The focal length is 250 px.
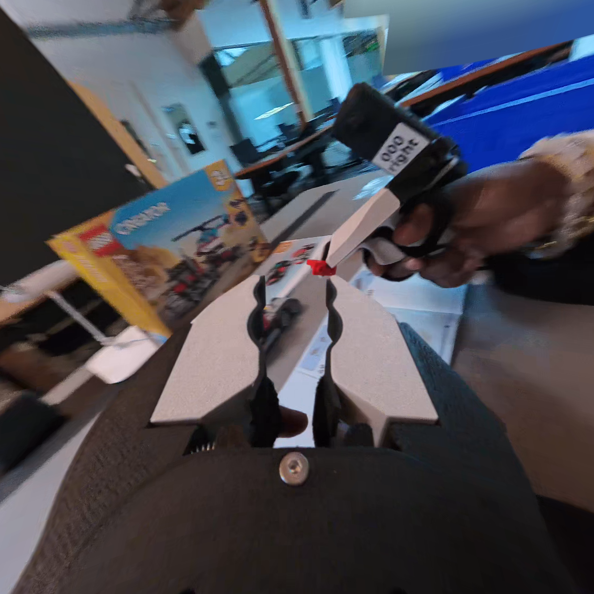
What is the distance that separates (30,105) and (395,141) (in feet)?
1.575

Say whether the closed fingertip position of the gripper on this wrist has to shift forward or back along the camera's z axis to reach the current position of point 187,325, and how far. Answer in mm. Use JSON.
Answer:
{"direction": "back", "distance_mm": 51}

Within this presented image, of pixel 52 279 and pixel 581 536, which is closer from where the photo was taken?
pixel 581 536

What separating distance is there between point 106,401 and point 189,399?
1.216ft

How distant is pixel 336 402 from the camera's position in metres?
0.071

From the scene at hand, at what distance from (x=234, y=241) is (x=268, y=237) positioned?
0.647 feet

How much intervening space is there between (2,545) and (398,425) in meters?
0.378

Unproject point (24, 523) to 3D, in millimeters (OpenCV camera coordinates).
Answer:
(-252, 209, 231)

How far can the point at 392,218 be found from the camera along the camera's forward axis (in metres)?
0.161

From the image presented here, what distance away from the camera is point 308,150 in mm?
2579

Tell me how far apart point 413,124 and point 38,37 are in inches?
205.12

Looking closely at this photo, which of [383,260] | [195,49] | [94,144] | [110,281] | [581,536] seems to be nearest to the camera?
[581,536]

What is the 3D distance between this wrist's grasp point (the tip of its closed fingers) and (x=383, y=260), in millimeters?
80

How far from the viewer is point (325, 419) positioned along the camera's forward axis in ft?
0.616

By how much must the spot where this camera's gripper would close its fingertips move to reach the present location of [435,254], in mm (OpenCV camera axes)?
(107, -23, 48)

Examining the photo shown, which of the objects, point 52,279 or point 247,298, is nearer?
point 247,298

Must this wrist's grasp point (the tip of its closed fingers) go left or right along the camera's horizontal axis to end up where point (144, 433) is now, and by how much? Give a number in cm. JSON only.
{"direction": "left", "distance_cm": 3.6}

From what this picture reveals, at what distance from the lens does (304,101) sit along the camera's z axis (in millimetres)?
4130

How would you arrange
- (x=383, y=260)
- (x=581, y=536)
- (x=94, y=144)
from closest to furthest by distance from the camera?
1. (x=581, y=536)
2. (x=383, y=260)
3. (x=94, y=144)

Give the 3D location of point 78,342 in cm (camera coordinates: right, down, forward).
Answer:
(-133.9, 27.6, 152.7)

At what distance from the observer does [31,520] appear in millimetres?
230

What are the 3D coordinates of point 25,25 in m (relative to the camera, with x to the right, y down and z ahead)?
(-3.042, -3.042, 2.792)

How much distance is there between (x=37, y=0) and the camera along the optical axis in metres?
2.836

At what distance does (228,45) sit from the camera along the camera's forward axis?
4.317 m

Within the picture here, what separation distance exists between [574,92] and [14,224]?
2.213ft

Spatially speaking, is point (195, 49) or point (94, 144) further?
point (195, 49)

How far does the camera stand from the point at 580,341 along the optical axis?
0.168 m
